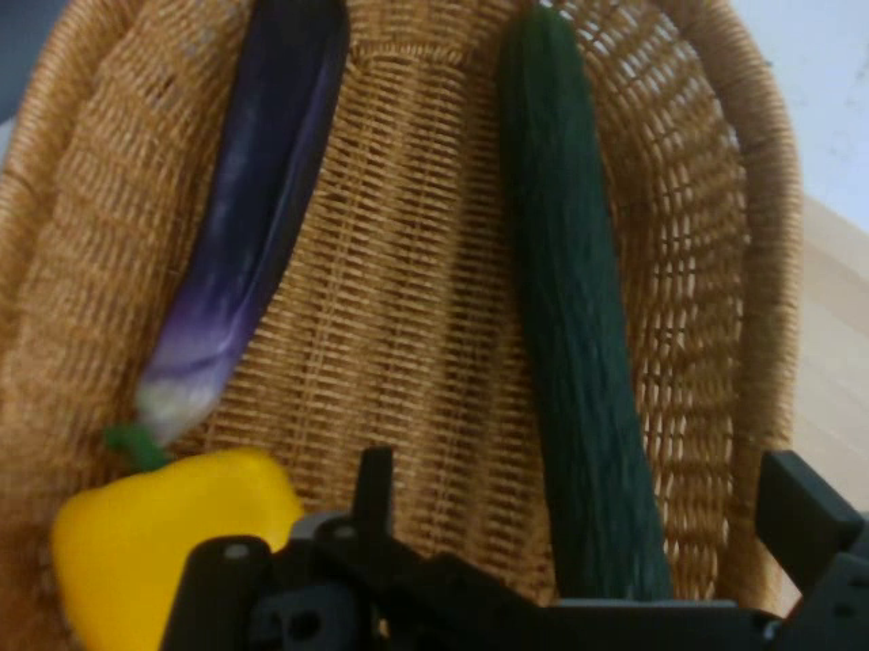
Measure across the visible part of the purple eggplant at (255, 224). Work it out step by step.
True size ≈ 3.5 cm
Edge pixels: (207, 210), (297, 237)
Size in pixels = √((297 − 207)² + (237 − 210)²) = 94 px
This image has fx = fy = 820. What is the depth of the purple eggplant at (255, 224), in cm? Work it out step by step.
Distance from the camera = focal length × true size ÷ size in pixels = 820 × 3.5 ÷ 94 = 30.5 cm
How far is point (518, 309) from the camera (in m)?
0.339
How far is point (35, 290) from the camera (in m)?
0.282
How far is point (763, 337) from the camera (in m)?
0.281
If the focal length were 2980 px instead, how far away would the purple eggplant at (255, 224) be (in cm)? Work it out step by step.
Distance from the camera = focal length × true size ÷ size in pixels = 2980 × 3.5 ÷ 94 = 111.0 cm
